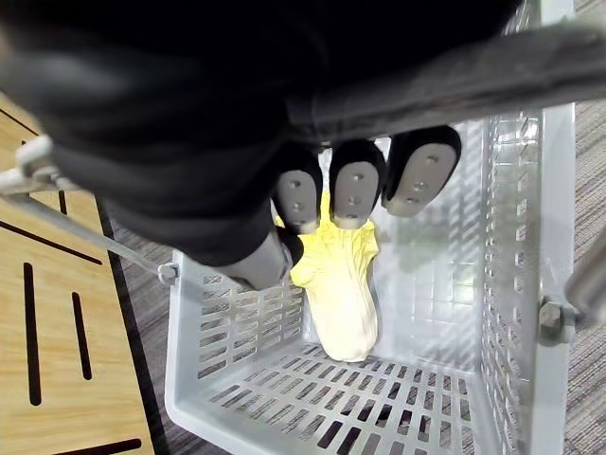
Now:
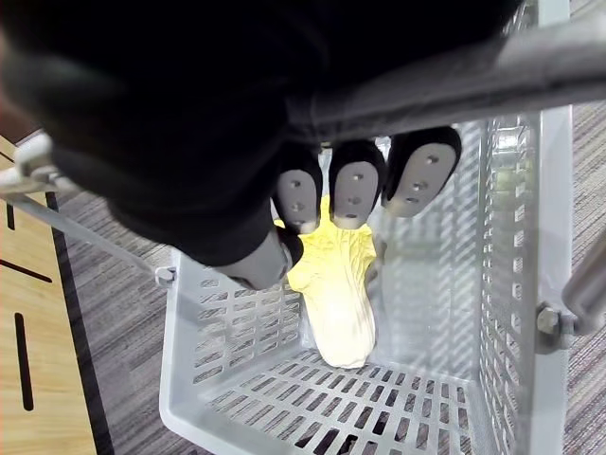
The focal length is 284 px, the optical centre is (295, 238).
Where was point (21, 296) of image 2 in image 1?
[75, 277]
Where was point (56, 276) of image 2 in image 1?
[105, 258]
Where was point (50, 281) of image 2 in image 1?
[100, 263]
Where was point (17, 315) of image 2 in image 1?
[74, 294]
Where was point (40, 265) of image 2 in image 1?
[91, 249]
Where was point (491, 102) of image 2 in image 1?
on the gripper
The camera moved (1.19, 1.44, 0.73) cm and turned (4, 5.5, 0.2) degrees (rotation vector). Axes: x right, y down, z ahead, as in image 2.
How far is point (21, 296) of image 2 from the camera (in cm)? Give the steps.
Match in image 1: (75, 277)
Lens distortion: small
Without the rotation = (75, 277) rotated by (-4, -5.5, -0.2) degrees = (25, 303)
Disparity in y = 303 - 296 = 7 px, too small to triangulate
Estimated depth ≈ 70.9 cm
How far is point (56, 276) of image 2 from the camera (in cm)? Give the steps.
Match in image 1: (105, 258)
Lens distortion: small
Without the rotation = (105, 258) rotated by (-4, -5.5, -0.2) degrees = (61, 281)
Disparity in x = 61 - 56 = 5 px, too small to triangulate
Estimated depth ≈ 84.8 cm
